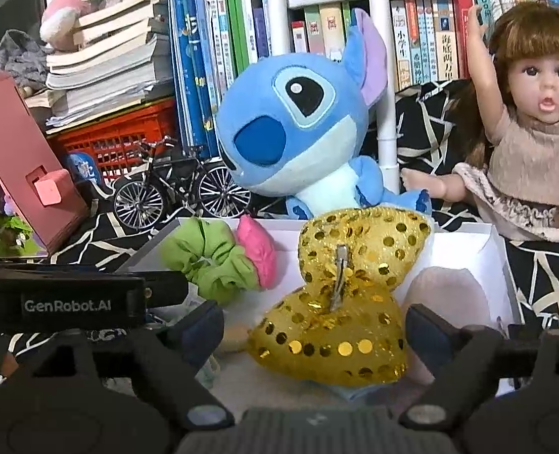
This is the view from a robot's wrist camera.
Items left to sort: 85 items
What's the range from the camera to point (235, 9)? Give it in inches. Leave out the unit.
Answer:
15.1
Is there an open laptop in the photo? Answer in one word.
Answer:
No
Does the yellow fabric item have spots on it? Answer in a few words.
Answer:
Yes, it has spots.
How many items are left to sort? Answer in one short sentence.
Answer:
There are 85 items left to sort.
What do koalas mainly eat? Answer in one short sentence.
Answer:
Koalas mainly eat eucalyptus leaves.
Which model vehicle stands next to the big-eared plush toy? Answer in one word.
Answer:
Bicycle
